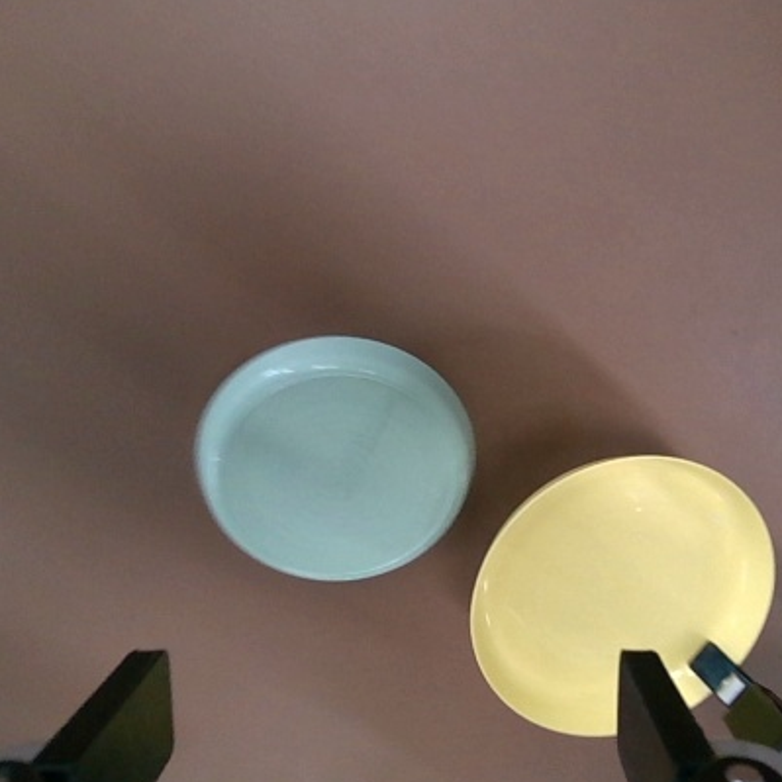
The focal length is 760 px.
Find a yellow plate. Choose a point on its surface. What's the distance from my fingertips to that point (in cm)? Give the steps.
Where the fingertips would meet: pixel (395, 666), depth ~ 16.4 cm
Yellow plate: pixel (643, 551), depth ~ 52.1 cm
Forward = object depth - fingertip depth = 52.1 - 16.4 = 35.7 cm
Right of the fingertips ~ 14.8 cm
Down from the fingertips ~ 5.6 cm
Total distance = sqrt(forward**2 + right**2 + down**2) = sqrt(35.7**2 + 14.8**2 + 5.6**2) = 39.0 cm
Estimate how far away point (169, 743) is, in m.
0.151
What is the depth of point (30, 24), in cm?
37.8
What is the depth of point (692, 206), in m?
0.461
